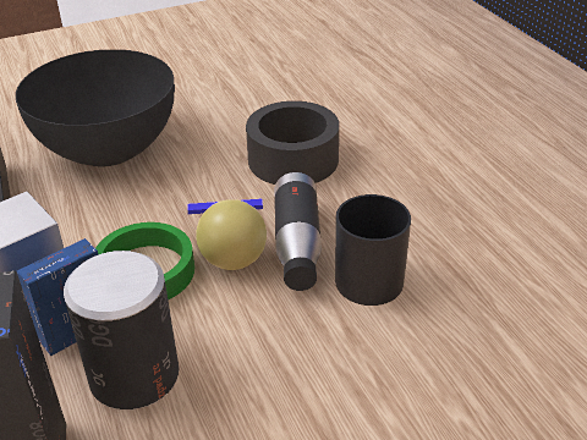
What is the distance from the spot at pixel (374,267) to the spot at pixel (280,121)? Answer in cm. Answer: ~28.6 centimetres
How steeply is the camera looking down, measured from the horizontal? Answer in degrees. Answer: ~39 degrees
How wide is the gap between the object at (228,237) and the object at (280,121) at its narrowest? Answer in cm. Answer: ~9.8 centimetres
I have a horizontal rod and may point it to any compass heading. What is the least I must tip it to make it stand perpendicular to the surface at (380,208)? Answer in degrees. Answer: ~0 degrees
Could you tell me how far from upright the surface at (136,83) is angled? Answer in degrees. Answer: ~25 degrees
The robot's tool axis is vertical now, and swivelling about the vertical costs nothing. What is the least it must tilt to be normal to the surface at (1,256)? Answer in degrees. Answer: ~89 degrees
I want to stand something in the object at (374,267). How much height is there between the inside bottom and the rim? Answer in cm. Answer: ~7.1 centimetres
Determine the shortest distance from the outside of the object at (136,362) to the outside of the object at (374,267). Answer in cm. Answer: ~16.2 centimetres
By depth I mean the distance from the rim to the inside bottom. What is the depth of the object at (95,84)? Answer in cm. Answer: ~7.7 centimetres
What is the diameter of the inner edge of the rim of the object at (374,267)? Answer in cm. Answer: ~6.1 centimetres
